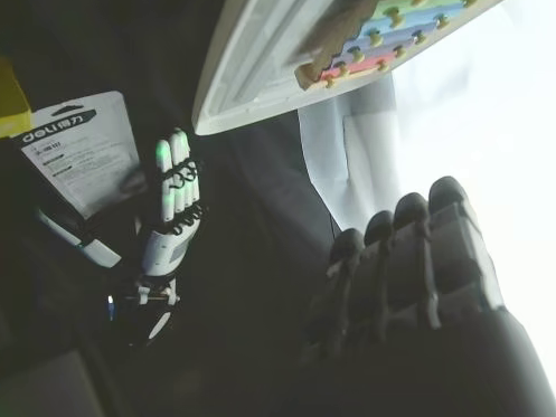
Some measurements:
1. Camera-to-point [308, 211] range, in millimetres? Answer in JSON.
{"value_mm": 782}
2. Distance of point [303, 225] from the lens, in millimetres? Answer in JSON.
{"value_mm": 786}
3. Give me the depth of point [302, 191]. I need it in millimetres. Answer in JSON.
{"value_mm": 771}
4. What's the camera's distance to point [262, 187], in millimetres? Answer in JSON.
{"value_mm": 777}
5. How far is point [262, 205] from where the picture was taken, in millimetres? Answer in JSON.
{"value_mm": 798}
